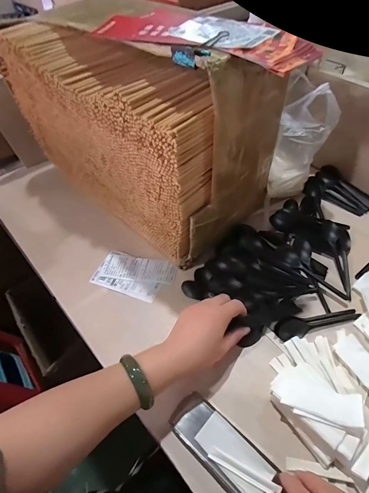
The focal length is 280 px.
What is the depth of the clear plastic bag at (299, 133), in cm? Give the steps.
Endpoints: (299, 70), (271, 198)
Actual span ≈ 25.1 cm
Span in the image = √((299 - 271)² + (198 - 70)²) = 131 px
Distance from the camera = focal length · actual span / span in the image = 280 · 25.1 / 131 = 53.6 cm
